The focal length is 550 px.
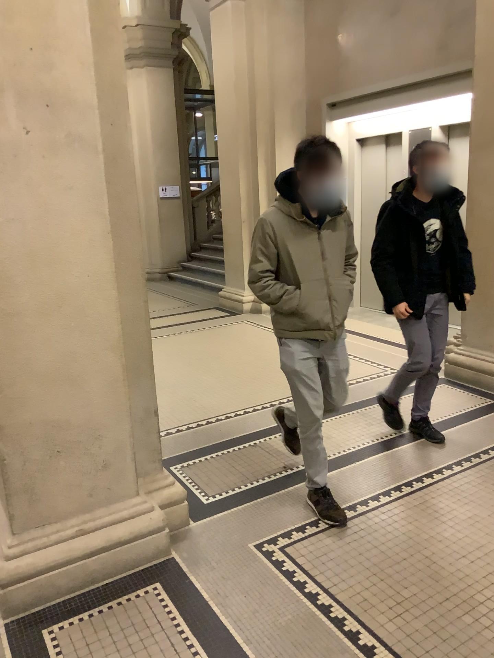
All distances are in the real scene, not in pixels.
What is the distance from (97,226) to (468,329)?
3293 millimetres

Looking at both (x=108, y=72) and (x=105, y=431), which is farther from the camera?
(x=105, y=431)

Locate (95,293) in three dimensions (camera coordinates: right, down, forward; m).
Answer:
(-0.62, -0.12, 2.24)

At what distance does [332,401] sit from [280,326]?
535 millimetres

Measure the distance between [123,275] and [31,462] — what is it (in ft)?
2.81

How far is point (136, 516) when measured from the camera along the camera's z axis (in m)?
2.44

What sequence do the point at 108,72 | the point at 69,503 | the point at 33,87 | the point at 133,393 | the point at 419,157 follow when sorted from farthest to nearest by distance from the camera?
the point at 419,157, the point at 133,393, the point at 69,503, the point at 108,72, the point at 33,87

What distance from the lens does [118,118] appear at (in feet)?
7.21

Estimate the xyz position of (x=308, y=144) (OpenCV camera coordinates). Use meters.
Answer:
(0.29, -0.81, 2.49)

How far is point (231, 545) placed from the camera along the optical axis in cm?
254

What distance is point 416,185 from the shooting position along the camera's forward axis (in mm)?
3203

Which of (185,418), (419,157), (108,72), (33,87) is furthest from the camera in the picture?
(185,418)

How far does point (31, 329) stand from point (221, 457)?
5.48 ft

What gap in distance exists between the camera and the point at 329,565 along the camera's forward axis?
2357 millimetres

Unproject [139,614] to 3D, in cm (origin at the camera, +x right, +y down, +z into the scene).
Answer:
(-42, 115, 214)

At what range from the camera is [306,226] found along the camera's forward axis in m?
2.55

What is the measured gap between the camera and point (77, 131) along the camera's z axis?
6.81 ft

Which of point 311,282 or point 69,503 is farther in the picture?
point 311,282

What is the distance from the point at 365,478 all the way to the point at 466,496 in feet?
1.71

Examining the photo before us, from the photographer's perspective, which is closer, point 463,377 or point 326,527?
point 326,527

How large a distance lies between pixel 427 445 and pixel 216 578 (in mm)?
1718

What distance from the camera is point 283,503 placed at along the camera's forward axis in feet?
9.39

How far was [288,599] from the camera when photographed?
2.18m
